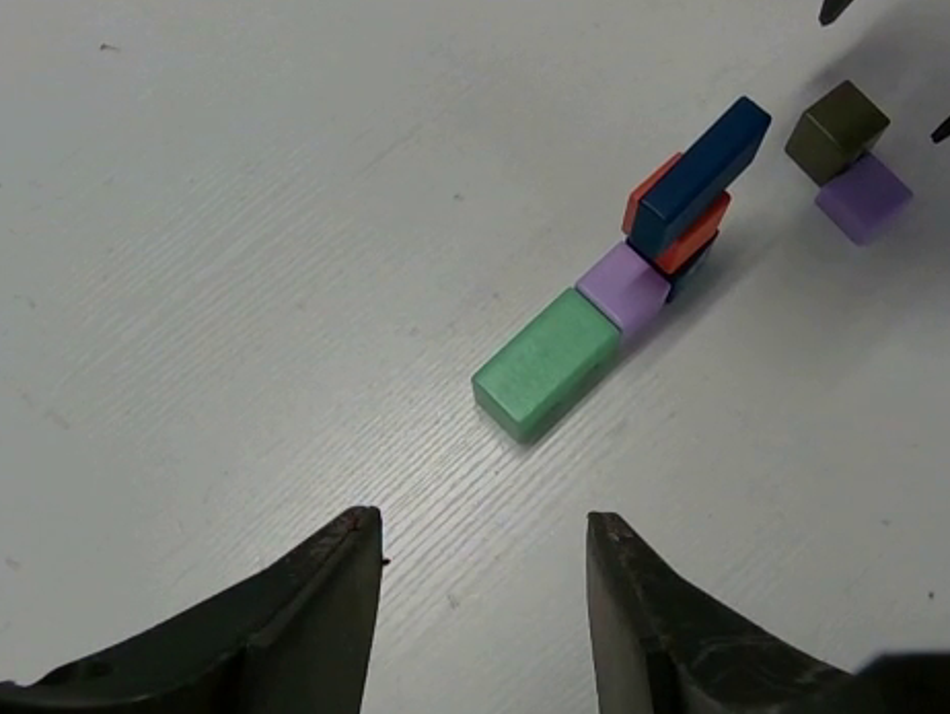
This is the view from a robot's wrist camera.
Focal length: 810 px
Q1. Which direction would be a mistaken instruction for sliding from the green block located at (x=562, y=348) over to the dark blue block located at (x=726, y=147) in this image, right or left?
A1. left

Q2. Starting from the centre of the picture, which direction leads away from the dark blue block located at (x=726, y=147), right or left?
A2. left

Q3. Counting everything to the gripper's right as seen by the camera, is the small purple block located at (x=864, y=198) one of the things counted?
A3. yes

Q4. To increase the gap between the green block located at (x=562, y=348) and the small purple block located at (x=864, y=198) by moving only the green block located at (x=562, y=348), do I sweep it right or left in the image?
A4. left

